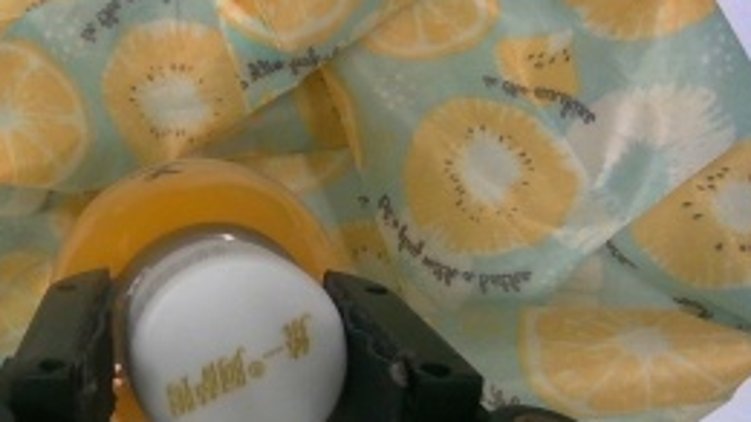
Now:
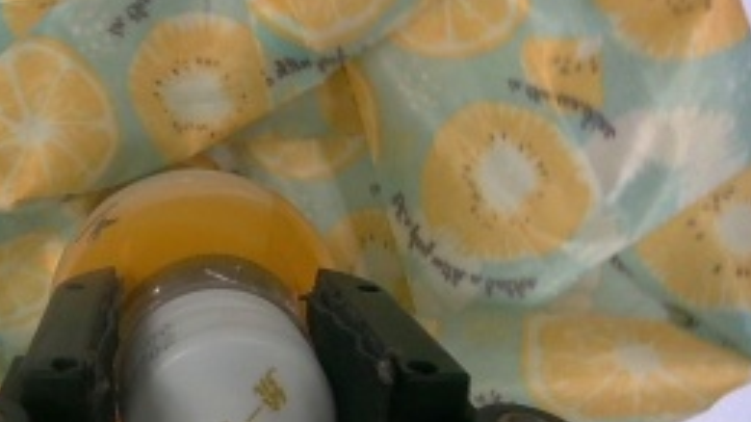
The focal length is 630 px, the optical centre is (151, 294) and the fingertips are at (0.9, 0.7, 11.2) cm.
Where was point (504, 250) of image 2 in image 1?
[493, 242]
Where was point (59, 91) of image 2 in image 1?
[27, 84]
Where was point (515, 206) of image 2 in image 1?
[501, 196]
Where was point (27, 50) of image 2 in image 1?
out of view
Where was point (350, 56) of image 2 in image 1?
[323, 58]
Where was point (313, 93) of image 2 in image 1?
[291, 101]
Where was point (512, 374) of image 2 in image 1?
[512, 368]
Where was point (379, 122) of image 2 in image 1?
[359, 126]
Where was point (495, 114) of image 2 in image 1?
[472, 108]
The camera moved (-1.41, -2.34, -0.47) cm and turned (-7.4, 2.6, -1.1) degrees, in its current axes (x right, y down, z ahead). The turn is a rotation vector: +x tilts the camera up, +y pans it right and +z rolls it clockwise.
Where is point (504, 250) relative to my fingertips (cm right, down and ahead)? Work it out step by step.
In image 1: (493, 242)
Lens distortion: small
With the camera's turn undone = (493, 242) rotated by (7.4, -2.6, 1.1) degrees = (464, 167)
Parallax in y = 167 - 250 = -83 px
Pixels from centre = 167 - 294 = -127 px
Depth = (focal length × move down - pixels from centre × move ahead) / parallax = (630 × (-2.34) - (-127) × (-0.47)) / (-83) = (-1474.2 - 59.69) / (-83) = -1533.89 / (-83) = 18.5 cm
Right of the camera = (x - centre x) × depth / focal length = (504 - 151) × 18.5 / 630 = 10.4 cm
Down from the camera = (y - centre y) × depth / focal length = (250 - 294) × 18.5 / 630 = -1.3 cm
From the fingertips = (right, down, depth) - fingertips = (10.4, -1.3, 18.5) - (0.9, 0.7, 11.2) = (9.5, -2.0, 7.3) cm
Between the fingers? no
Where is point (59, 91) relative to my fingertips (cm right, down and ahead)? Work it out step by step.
In image 1: (27, 84)
Lens distortion: small
With the camera's turn undone = (27, 84) rotated by (7.4, -2.6, 1.1) degrees = (-6, -17)
Parallax in y = -17 - 91 = -108 px
Pixels from centre = -17 - 294 = -311 px
Depth = (focal length × move down - pixels from centre × move ahead) / parallax = (630 × (-2.34) - (-311) × (-0.47)) / (-108) = (-1474.2 - 146.17) / (-108) = -1620.37 / (-108) = 15.0 cm
Right of the camera = (x - centre x) × depth / focal length = (59 - 151) × 15.0 / 630 = -2.2 cm
Down from the camera = (y - centre y) × depth / focal length = (91 - 294) × 15.0 / 630 = -4.8 cm
From the fingertips = (right, down, depth) - fingertips = (-2.2, -4.8, 15.0) - (0.9, 0.7, 11.2) = (-3.1, -5.5, 3.8) cm
Between the fingers? no
